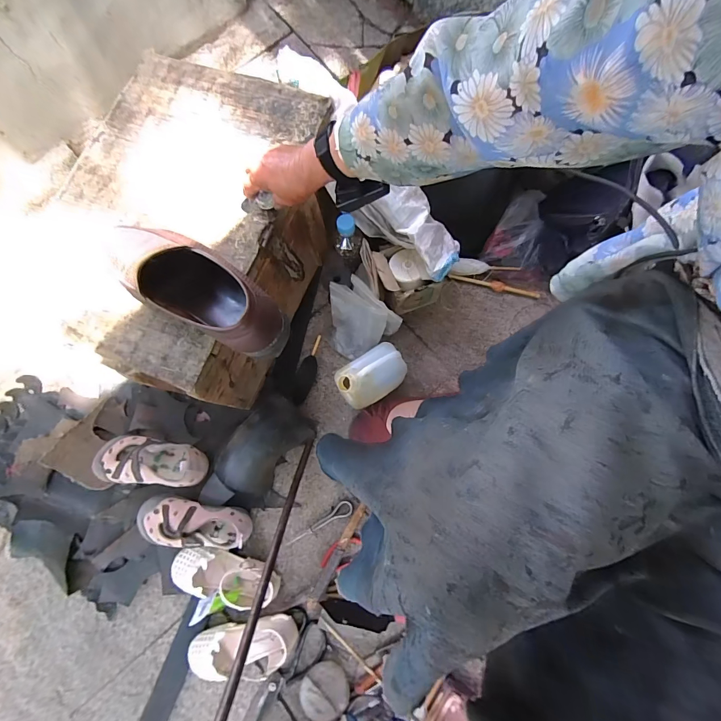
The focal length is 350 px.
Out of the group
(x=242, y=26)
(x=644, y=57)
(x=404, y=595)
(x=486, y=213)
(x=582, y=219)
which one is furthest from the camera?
(x=242, y=26)

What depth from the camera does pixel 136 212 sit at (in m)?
0.536

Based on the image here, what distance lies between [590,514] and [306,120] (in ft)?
2.012

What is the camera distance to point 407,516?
0.261 m

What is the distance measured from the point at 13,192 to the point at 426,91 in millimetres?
974

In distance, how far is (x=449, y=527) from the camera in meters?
0.240

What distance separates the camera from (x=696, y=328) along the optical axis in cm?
25.5

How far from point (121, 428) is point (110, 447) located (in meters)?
0.070

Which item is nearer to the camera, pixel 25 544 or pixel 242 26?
pixel 25 544

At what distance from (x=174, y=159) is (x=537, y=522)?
0.680 meters

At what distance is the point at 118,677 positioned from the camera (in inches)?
23.88

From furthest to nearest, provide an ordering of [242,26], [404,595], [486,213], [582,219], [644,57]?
[242,26] → [486,213] → [582,219] → [404,595] → [644,57]

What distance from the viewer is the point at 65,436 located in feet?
2.088

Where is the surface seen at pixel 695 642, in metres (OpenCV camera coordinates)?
(0.279, 0.235, 0.281)

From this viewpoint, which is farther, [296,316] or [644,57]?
[296,316]

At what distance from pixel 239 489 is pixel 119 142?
60.1cm

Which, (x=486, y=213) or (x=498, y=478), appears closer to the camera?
(x=498, y=478)

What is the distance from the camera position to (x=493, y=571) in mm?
221

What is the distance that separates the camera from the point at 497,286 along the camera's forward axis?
71.4 centimetres

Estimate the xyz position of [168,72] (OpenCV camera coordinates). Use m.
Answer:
(-0.314, -0.474, 0.585)

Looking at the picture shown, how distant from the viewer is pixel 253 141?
54.7 cm

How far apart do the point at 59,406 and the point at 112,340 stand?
0.356 meters

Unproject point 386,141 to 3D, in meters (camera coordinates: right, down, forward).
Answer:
(0.025, -0.203, 0.323)
